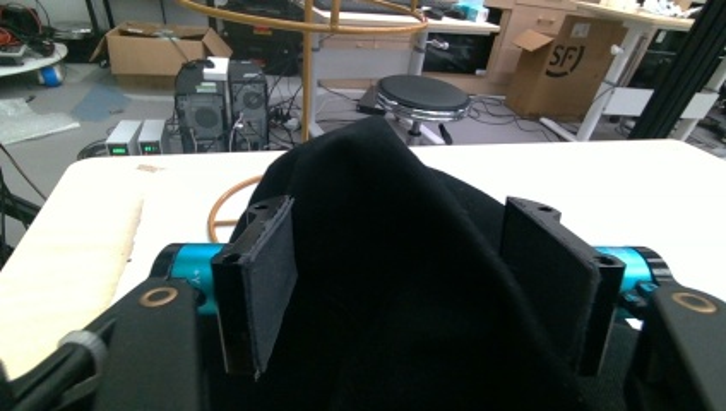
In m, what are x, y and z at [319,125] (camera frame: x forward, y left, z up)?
(2.081, 0.246, 0.444)

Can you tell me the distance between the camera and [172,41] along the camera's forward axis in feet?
6.763

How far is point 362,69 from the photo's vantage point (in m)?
1.878

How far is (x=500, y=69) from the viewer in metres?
2.795

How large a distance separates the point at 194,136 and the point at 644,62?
8.691 ft

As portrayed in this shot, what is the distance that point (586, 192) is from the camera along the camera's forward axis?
0.466 meters

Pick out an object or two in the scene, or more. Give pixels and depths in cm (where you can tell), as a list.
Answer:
- cloth [403,257]
- open cardboard box [158,47]: 205.7 cm

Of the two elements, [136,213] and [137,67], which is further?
[137,67]

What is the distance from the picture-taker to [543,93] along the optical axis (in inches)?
96.31

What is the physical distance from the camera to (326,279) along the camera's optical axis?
0.316ft

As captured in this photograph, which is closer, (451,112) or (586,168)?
(586,168)

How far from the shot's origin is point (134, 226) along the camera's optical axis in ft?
1.095

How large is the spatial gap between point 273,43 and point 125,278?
262.5cm

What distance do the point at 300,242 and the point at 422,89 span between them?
1.393 m

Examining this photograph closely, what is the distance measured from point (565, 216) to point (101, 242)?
1.513 feet

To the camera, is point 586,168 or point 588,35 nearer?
point 586,168

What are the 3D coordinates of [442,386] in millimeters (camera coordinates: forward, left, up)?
(85, -18, -42)

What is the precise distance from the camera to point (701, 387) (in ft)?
0.148
